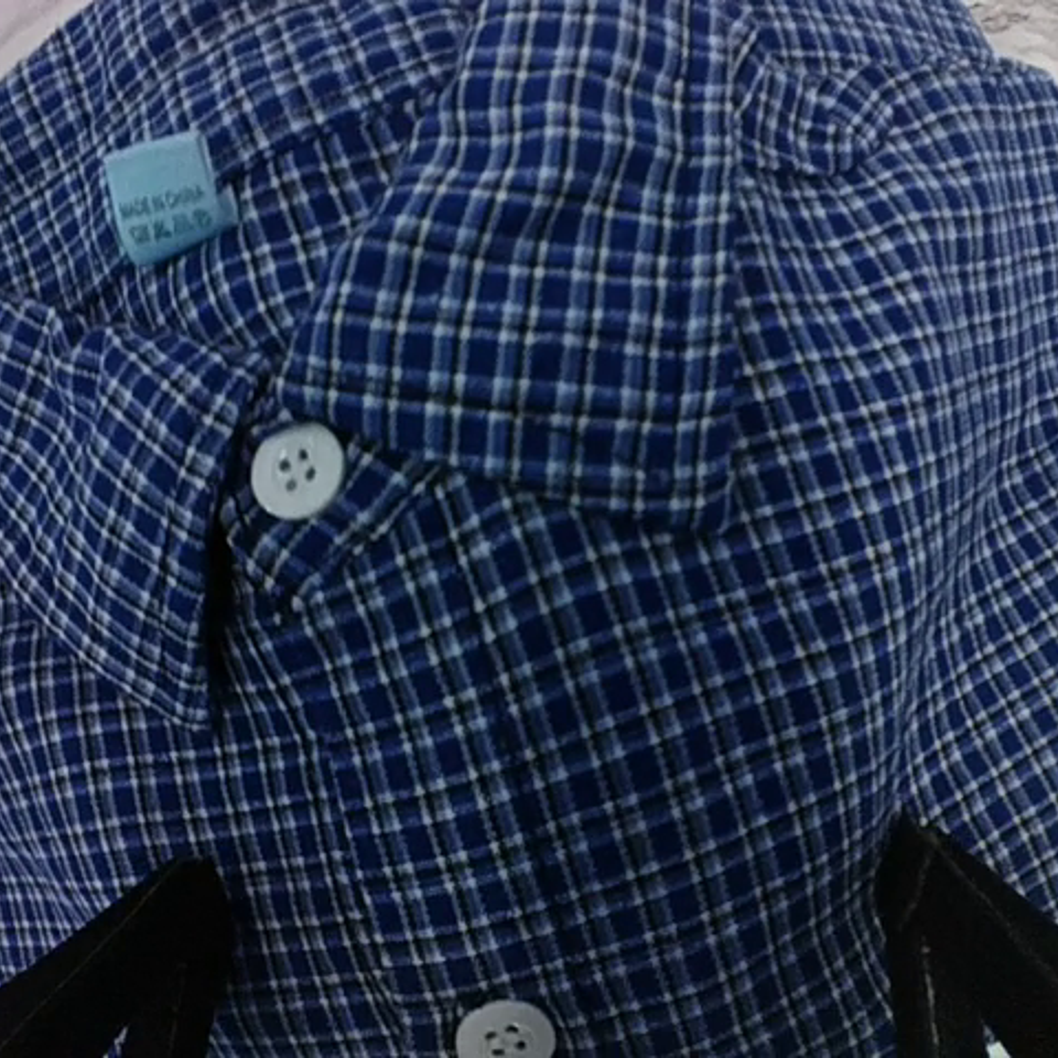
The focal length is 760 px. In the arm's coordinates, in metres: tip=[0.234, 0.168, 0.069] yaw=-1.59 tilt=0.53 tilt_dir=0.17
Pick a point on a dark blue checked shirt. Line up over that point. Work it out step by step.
Dark blue checked shirt: pixel (816, 618)
Going straight down, the gripper lands at: (539, 903)
Error right in the picture ≈ 0.038 m
Error up in the picture ≈ 0.039 m
Picture right, in the arm's axes = (cos(yaw), sin(yaw)) = (cos(-1.59), sin(-1.59)) = (-0.019, -1.000)
Picture up, in the arm's axes = (-sin(yaw), cos(yaw)) = (1.000, -0.019)
Move = error right × picture right + error up × picture up = 0.038 × (-0.019, -1.000) + 0.039 × (1.000, -0.019) = (0.038, -0.039) m
Goal = tip + move = (0.234, 0.168) + (0.038, -0.039) = (0.272, 0.129) m
Length of the move = √(0.038² + (-0.039)²) = 0.054 m
Lined up before moving (within 0.02 m)? 0.054 ≥ 0.02, so no
